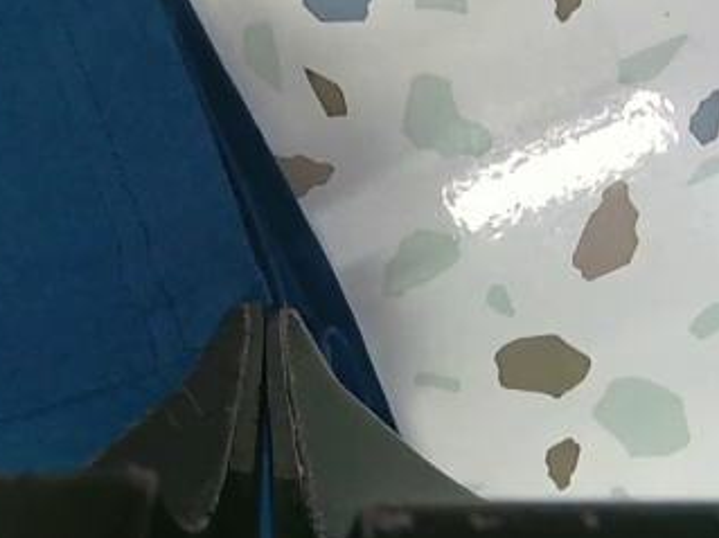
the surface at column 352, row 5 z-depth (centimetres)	18.4
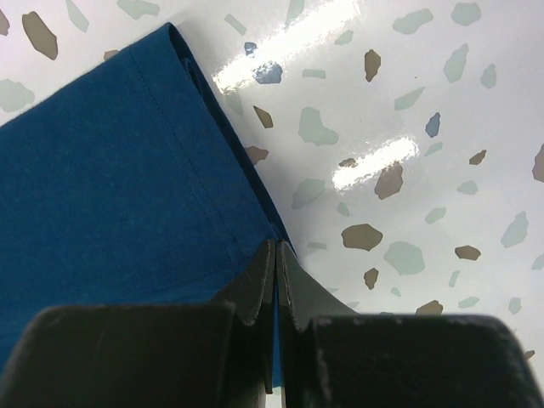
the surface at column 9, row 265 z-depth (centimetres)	18.5
